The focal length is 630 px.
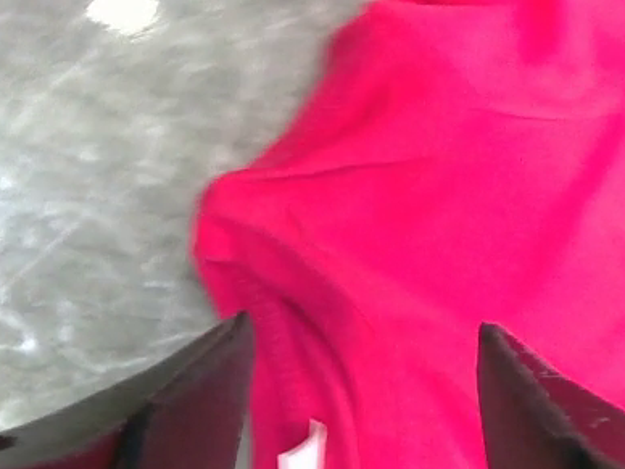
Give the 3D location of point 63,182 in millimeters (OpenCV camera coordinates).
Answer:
(-83, -17, 223)

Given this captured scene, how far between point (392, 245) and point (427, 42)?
0.269 ft

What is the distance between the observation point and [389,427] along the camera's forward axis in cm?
27.6

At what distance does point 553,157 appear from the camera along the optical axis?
27.4cm

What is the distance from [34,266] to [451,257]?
0.16 metres

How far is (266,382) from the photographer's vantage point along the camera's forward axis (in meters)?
0.26

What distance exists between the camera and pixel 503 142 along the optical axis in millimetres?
266

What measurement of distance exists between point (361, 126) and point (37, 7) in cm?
11.4

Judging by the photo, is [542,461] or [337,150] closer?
[542,461]

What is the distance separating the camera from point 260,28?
23.3 cm

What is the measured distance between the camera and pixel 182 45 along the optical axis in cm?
22.7

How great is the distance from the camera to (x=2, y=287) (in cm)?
22.3

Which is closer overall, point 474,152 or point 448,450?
point 474,152

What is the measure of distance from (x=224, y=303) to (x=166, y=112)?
0.241ft

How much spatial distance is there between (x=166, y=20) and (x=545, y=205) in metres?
0.17

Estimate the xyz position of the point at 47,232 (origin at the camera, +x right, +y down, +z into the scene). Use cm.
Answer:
(-8.9, 0.0, 22.4)

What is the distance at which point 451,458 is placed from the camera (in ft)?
0.96

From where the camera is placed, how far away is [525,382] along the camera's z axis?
9.9 centimetres

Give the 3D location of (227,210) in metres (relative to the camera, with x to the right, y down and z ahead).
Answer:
(-0.030, -0.009, 0.236)

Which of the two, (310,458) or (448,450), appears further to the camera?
(448,450)

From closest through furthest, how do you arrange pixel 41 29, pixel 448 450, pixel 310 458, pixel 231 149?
1. pixel 41 29
2. pixel 231 149
3. pixel 310 458
4. pixel 448 450

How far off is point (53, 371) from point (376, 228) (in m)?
0.13

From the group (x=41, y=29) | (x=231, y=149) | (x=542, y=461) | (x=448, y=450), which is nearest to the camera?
(x=542, y=461)
